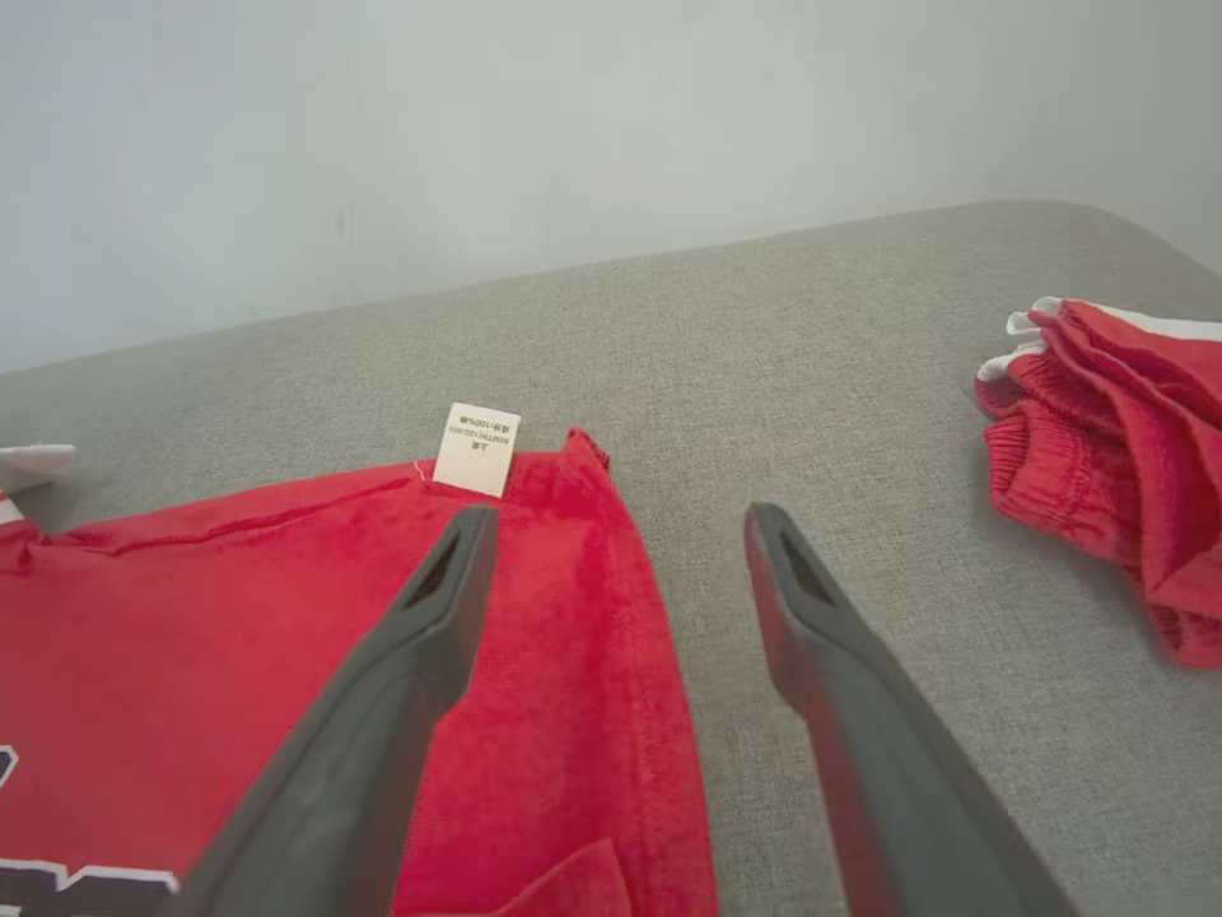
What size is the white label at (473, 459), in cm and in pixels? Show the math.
True span ≈ 2.9 cm
Edges: (467, 488), (486, 409)
Span in the image = sqrt((486 - 467)^2 + (488 - 409)^2) = 81 px
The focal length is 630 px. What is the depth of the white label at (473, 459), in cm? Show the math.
Depth = focal length * true span / span in the image = 630 * 2.9 / 81 = 22.6 cm
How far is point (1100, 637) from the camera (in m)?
0.182
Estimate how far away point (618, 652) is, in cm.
18.0
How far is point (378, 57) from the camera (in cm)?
44.4
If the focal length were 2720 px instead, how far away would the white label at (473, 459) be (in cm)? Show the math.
Depth = focal length * true span / span in the image = 2720 * 2.9 / 81 = 97.4 cm
